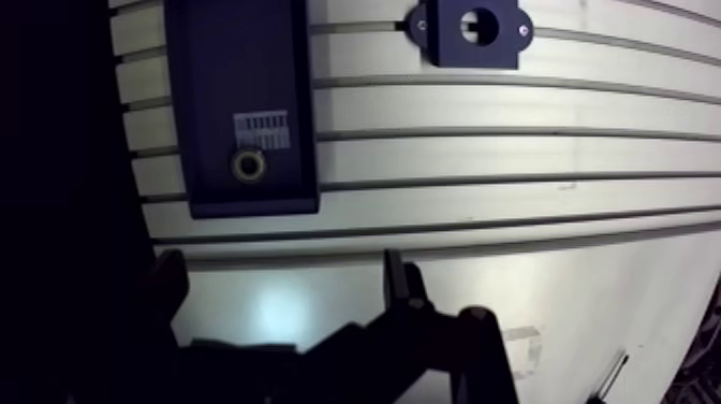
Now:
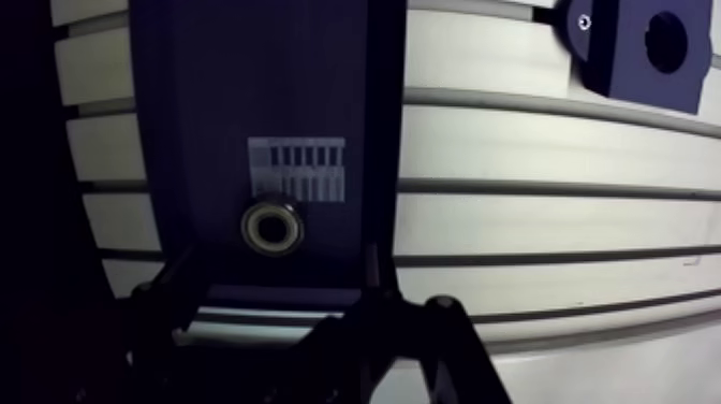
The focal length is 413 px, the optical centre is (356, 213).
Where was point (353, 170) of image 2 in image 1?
[293, 128]
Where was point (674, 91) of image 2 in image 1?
[493, 56]
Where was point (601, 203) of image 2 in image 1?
[465, 140]
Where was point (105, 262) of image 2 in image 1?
[144, 206]
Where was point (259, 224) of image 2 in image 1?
[241, 163]
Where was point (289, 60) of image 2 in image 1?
[254, 69]
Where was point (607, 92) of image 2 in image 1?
[438, 63]
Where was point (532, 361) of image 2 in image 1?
[442, 265]
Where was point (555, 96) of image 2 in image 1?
[413, 72]
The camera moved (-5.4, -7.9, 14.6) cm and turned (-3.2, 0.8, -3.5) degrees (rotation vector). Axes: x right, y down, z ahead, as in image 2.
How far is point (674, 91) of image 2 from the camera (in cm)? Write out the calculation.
In image 1: (493, 56)
Lens distortion: too large to triangulate
Estimated depth: about 17.3 cm
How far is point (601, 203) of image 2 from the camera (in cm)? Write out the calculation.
In image 1: (465, 140)
Lens distortion: too large to triangulate
Estimated depth: about 23.3 cm
